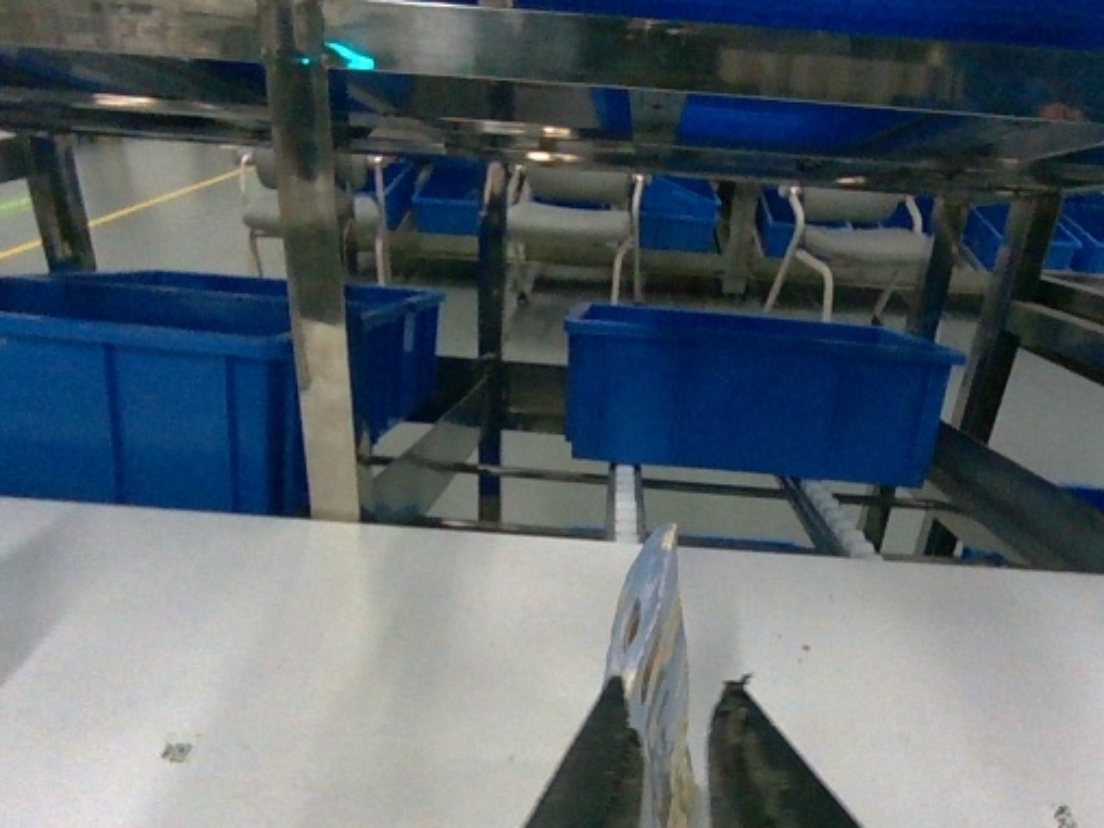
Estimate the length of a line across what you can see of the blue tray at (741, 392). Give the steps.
Real size ≈ 44.5 cm
Edge pixels: (570, 379), (940, 409)
Apparent size = √((940 − 570)² + (409 − 379)²) = 371 px
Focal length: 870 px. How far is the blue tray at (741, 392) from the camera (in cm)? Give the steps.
Depth = focal length × real size / apparent size = 870 × 44.5 / 371 = 104.4 cm
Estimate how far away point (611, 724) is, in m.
0.090
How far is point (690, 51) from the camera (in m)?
0.481
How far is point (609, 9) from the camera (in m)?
0.511
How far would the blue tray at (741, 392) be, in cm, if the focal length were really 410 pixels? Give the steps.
Depth = focal length × real size / apparent size = 410 × 44.5 / 371 = 49.2 cm
